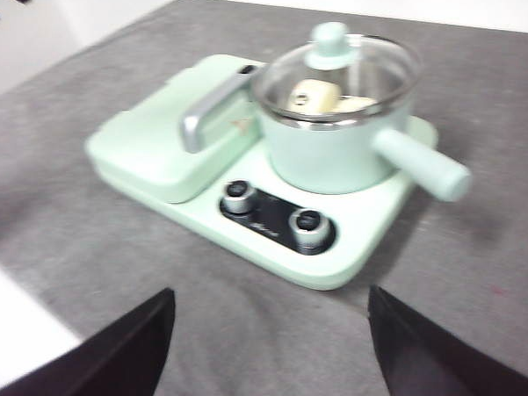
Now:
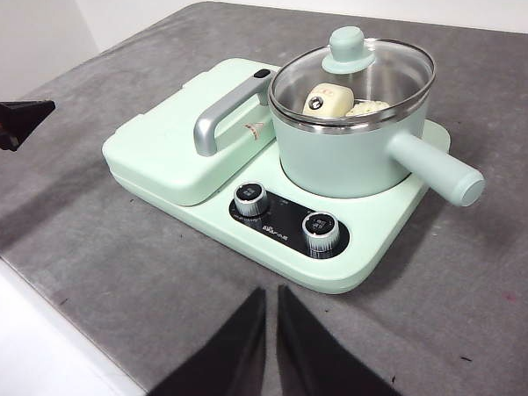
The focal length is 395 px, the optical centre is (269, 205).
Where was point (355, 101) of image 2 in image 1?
[340, 97]
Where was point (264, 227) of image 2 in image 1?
[254, 224]
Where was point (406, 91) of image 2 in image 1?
[391, 87]
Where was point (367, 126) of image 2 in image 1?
[354, 122]
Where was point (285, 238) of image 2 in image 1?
[275, 235]
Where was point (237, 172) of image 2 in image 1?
[225, 169]
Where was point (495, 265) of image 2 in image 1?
[481, 259]
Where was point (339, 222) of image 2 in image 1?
[328, 218]
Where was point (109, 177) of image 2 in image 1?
[94, 175]
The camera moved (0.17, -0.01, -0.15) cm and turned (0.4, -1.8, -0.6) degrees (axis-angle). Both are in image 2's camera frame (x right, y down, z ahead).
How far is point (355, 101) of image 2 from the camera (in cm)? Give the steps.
Same point in image 1: (340, 97)
Lens distortion: small
Without the rotation = (340, 97) rotated by (-0.4, 1.8, 0.6) degrees = (354, 100)
Disparity in x = 354 - 355 = -1 px, too small to triangulate
Depth ≈ 39.7 cm
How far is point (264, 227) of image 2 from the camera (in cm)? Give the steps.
Same point in image 1: (254, 224)
Lens distortion: small
Without the rotation = (254, 224) rotated by (-0.4, 1.8, 0.6) degrees = (266, 227)
Disparity in x = 266 - 264 = 2 px, too small to triangulate
Depth ≈ 38.7 cm
